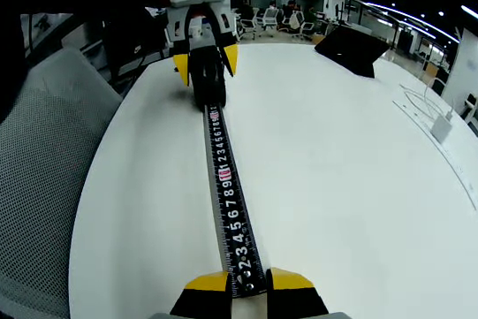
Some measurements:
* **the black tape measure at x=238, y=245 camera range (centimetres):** 13
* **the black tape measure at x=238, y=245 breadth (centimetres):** 3
